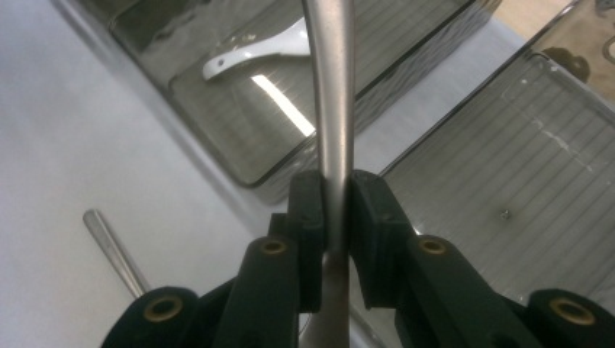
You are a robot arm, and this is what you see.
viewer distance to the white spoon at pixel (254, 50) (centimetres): 26.4
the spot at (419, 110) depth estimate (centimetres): 25.9
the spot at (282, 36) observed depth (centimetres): 26.4
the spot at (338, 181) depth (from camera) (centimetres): 8.7
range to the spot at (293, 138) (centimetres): 25.7
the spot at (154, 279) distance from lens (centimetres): 23.7
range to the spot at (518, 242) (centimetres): 22.8
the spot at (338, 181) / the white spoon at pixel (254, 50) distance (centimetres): 21.2
